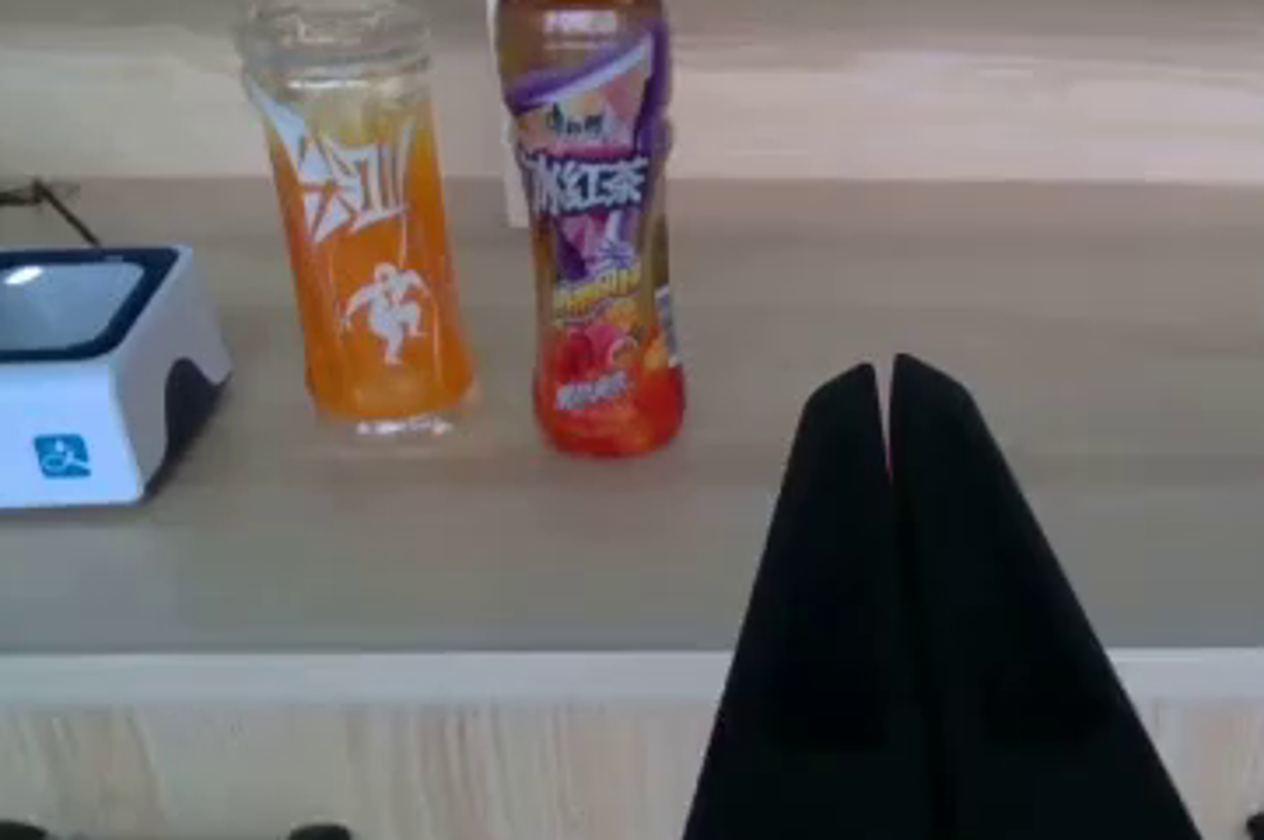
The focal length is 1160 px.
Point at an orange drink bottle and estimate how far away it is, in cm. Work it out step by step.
Location: (355, 176)
Opposite edges: (263, 138), (433, 116)
Size in the image = √((433 - 263)² + (138 - 116)²) = 171 px
Actual size ≈ 6.0 cm
Depth = focal length · actual size / size in the image = 1160 · 6.0 / 171 = 40.7 cm
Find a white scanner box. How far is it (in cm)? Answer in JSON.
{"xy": [33, 376], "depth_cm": 41.2}
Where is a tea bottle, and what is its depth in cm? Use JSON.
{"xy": [589, 176], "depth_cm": 40.4}
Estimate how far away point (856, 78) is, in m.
0.745
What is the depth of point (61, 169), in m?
0.794
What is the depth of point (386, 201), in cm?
42.9
